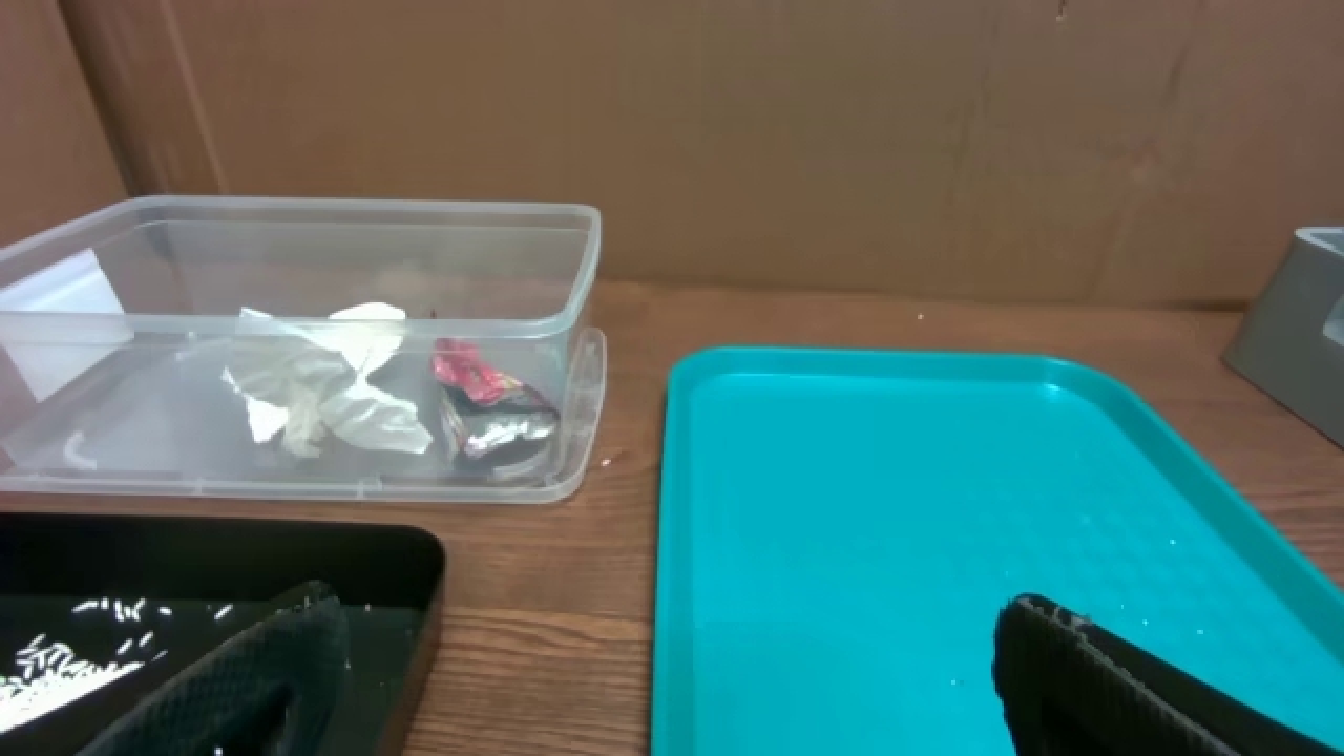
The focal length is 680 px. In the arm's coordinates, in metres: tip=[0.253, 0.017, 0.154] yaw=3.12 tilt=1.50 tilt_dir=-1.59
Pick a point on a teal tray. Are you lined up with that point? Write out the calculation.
Teal tray: pixel (922, 523)
Where the gripper would land, going straight down: below the picture
Offset right in the picture ~ 0.136 m
Offset up in the picture ~ 0.204 m
Picture right, in the arm's axes = (cos(yaw), sin(yaw)) = (cos(3.12), sin(3.12)) = (-1.000, 0.022)
Picture up, in the arm's axes = (-sin(yaw), cos(yaw)) = (-0.022, -1.000)
Move = offset right * picture right + offset up * picture up = 0.136 * (-1.000, 0.022) + 0.204 * (-0.022, -1.000) = (-0.140, -0.201) m
Target = tip + move = (0.253, 0.017) + (-0.140, -0.201) = (0.113, -0.184) m
Distance to move = sqrt((-0.140)**2 + (-0.201)**2) = 0.245 m
Lined up (within 0.02 m)? 0.245 >= 0.02, so no
